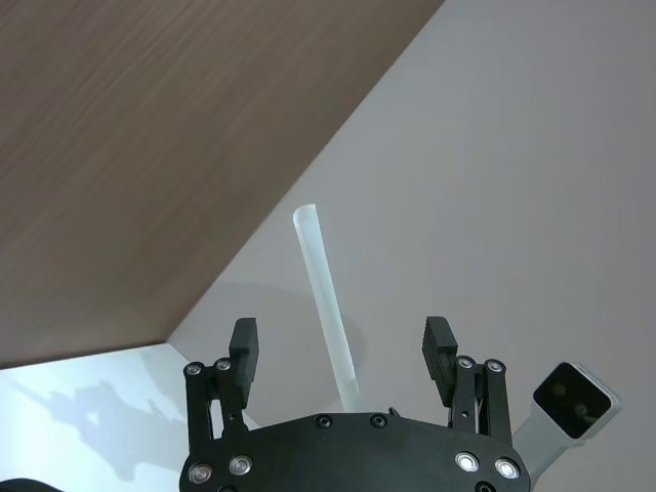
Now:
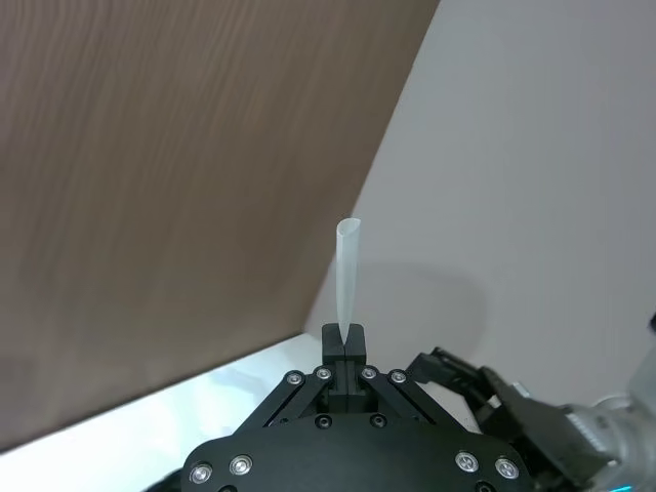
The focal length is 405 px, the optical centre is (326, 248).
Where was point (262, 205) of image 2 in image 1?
[176, 190]
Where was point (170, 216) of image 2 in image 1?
[72, 163]
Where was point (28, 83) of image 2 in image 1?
out of view
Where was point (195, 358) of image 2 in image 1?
[33, 343]
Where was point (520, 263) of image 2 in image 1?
[400, 321]
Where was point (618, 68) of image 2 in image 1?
[514, 177]
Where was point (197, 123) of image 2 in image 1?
[144, 71]
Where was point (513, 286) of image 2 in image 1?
[389, 341]
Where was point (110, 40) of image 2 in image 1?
out of view
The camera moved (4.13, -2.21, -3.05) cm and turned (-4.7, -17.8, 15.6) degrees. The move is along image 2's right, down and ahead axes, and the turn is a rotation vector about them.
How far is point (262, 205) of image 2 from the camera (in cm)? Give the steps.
In image 1: (176, 190)
Lens distortion: small
Corrected for the turn = (176, 190) rotated by (4.7, 17.8, -15.6) degrees = (292, 185)
Disparity in x = 292 − 262 = 30 px
Pixels from centre = 292 − 326 = -34 px
Depth = (focal length × move right − pixels from centre × move ahead) / disparity = (405 × 4.13 − (-34) × (-3.05)) / 30 = (1672.65 − 103.7) / 30 = 1568.95 / 30 = 52.3 cm
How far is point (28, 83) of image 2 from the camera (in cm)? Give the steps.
In image 1: out of view, so can't triangulate
Depth by eye ≈ 24.8 cm
